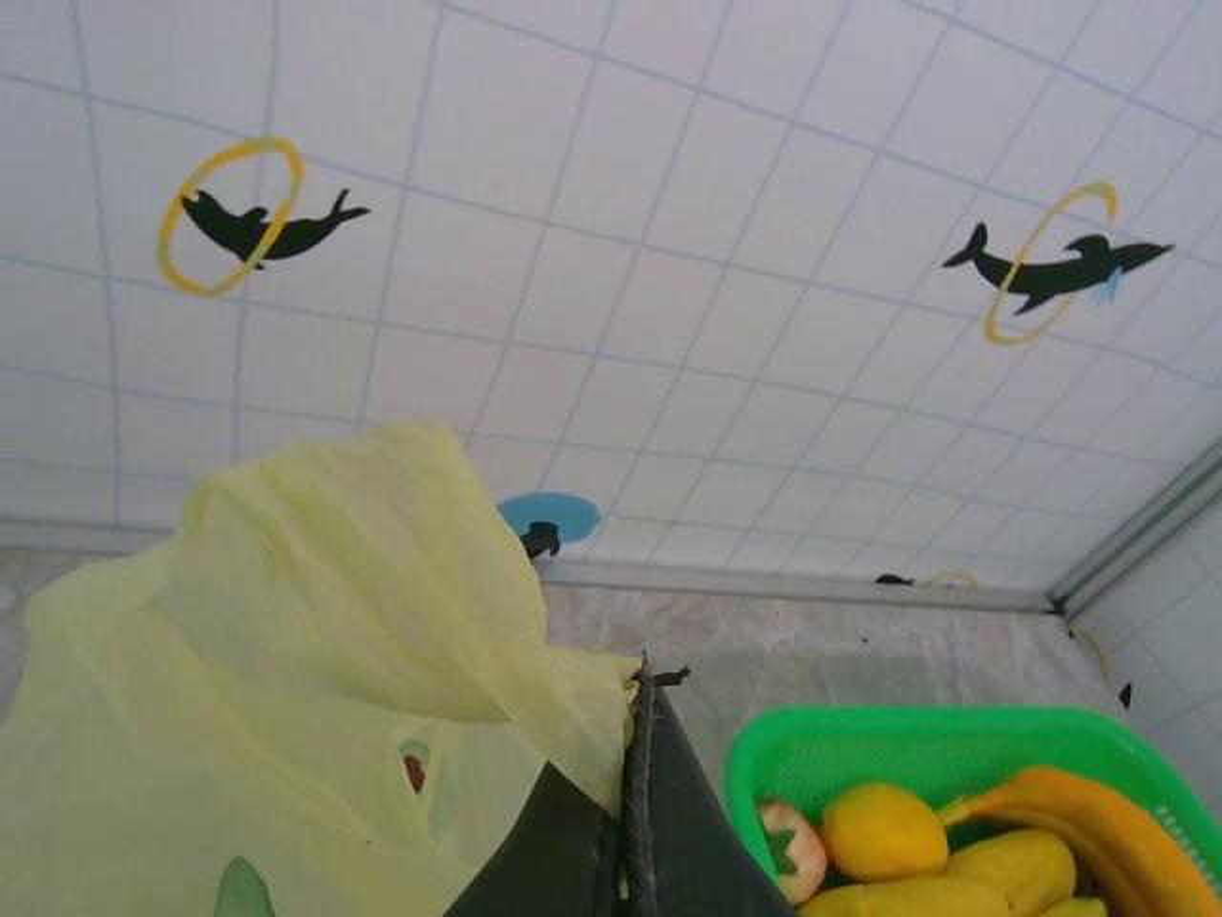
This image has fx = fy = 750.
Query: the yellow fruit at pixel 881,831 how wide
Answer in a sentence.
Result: That'd be about 7.7 centimetres.
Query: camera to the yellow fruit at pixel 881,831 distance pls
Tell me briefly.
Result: About 46.5 centimetres from the camera.
